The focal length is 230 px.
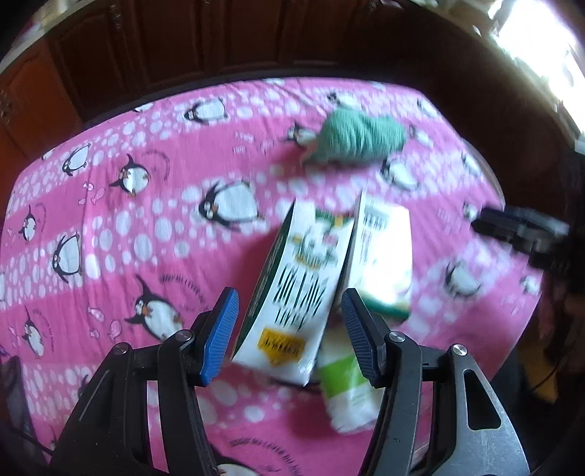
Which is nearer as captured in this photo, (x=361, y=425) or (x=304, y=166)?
(x=361, y=425)

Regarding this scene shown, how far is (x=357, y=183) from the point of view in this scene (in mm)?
222

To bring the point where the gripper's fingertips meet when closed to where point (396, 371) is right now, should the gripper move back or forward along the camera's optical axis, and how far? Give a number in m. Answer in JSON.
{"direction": "back", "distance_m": 0.074}

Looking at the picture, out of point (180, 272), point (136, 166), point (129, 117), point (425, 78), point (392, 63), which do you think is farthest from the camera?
point (392, 63)

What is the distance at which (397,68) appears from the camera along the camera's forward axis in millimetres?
1096

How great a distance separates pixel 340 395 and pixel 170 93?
135.0 centimetres

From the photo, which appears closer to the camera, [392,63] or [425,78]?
[425,78]

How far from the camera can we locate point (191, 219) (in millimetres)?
182

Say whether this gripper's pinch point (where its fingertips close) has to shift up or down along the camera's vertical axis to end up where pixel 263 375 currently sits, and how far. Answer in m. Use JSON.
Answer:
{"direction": "down", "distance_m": 0.066}

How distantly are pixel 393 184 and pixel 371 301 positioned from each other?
15.6 centimetres

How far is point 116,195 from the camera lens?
17.7cm

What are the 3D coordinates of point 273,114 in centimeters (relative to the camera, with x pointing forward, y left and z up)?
(24.0, 2.0, 14.9)

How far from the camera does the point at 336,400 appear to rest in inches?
4.56

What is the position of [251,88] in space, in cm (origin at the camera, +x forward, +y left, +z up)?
(25.5, 5.2, 20.6)

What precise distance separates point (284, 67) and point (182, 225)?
1.280 m

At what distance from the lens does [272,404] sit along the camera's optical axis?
135 mm

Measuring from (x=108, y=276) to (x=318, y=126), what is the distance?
273 mm

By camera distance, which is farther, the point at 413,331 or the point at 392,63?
the point at 392,63

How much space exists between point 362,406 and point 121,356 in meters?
0.137

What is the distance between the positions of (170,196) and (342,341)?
0.190 m

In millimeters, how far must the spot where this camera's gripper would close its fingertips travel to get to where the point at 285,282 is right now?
12

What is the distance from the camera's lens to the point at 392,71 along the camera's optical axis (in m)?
1.154

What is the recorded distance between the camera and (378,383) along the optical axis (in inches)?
2.45

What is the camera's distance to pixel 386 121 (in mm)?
217

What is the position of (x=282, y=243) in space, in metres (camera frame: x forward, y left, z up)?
(0.149, 0.005, -0.002)

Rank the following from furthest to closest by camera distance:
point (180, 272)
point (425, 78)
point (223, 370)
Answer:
point (425, 78)
point (180, 272)
point (223, 370)

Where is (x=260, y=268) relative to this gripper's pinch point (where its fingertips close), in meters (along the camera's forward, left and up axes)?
(0.047, 0.023, 0.012)
